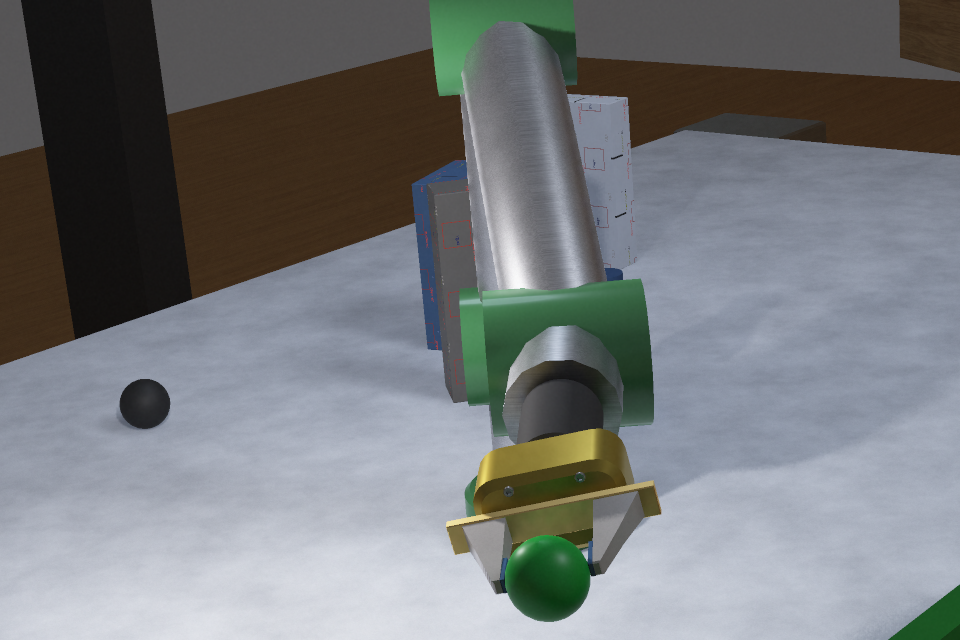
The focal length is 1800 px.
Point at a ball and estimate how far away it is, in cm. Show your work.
Pixel: (547, 578)
Edges: (517, 548), (577, 608)
Apparent span = √((577 − 517)² + (608 − 548)²) = 85 px
Actual span ≈ 3.6 cm
Depth = focal length × actual span / apparent span = 1800 × 3.6 / 85 = 76.2 cm
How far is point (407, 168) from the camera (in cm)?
565.9
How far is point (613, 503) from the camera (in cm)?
81.7
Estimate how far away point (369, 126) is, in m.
6.357
